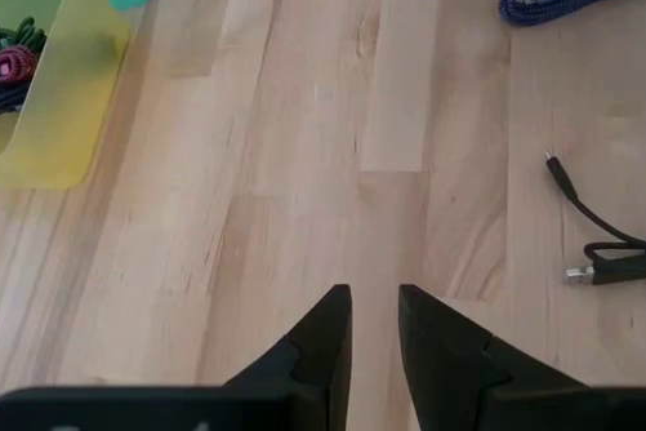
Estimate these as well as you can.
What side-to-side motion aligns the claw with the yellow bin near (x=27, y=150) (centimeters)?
It's 23.4cm to the left.
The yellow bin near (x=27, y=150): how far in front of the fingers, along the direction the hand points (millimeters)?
202mm along the approach axis.
